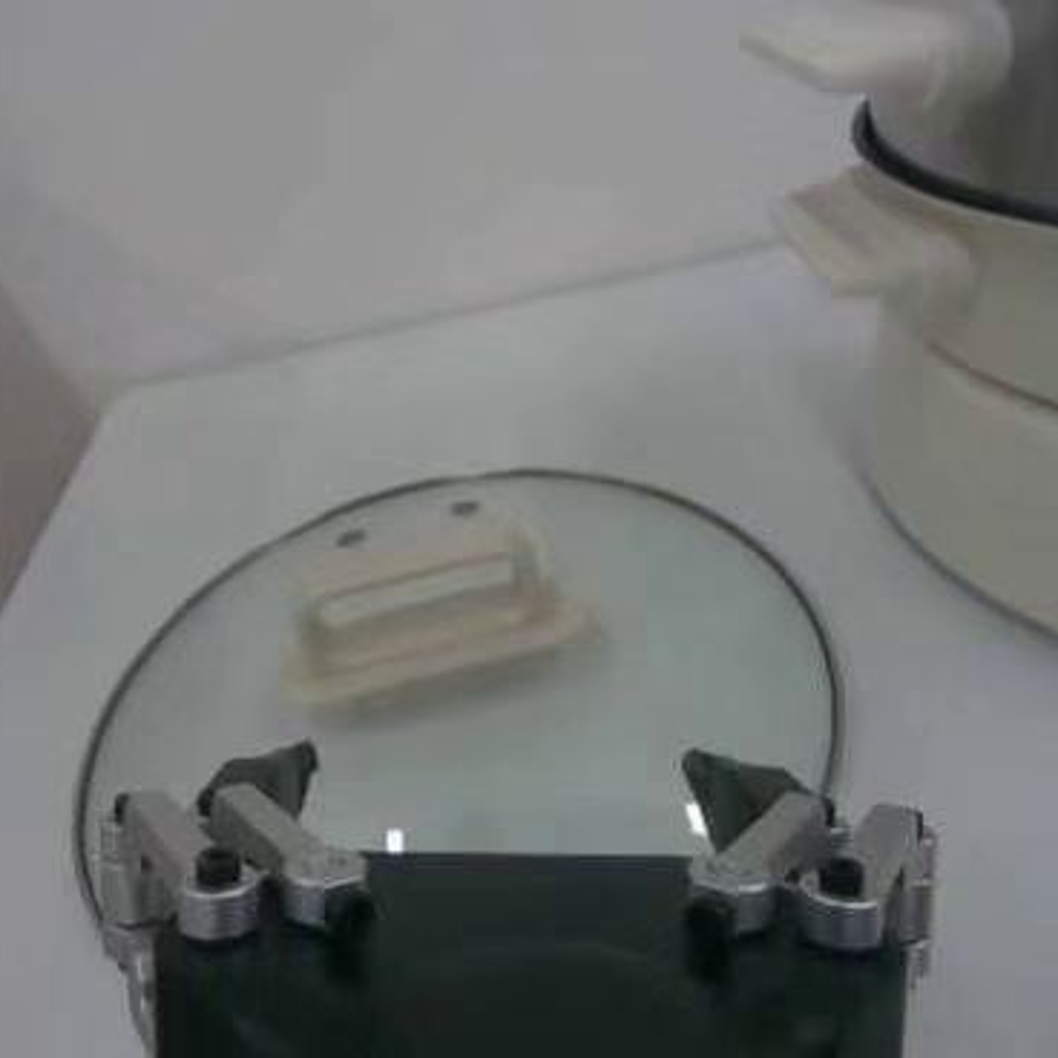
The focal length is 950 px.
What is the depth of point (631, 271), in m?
0.627
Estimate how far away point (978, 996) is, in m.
0.241
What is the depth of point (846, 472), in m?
0.416
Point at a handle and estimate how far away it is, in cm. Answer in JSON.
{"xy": [918, 53], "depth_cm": 24.0}
